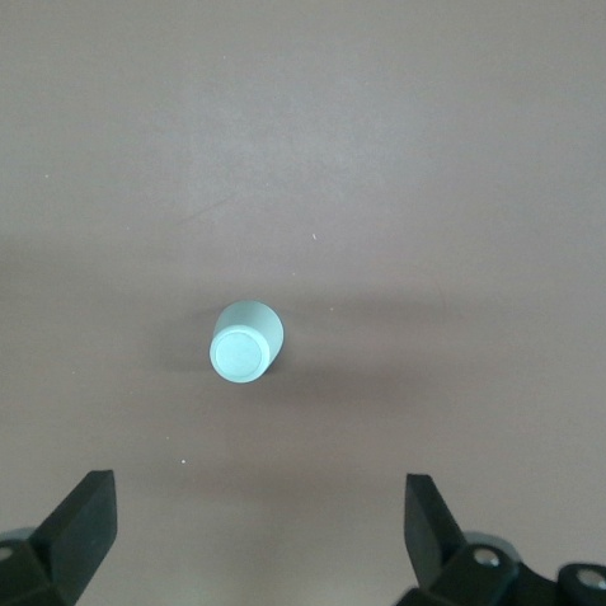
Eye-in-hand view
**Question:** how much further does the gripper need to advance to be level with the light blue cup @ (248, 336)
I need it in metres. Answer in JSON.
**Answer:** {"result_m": 0.290}

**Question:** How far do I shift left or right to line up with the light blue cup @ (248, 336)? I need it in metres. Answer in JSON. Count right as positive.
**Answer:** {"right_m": -0.032}

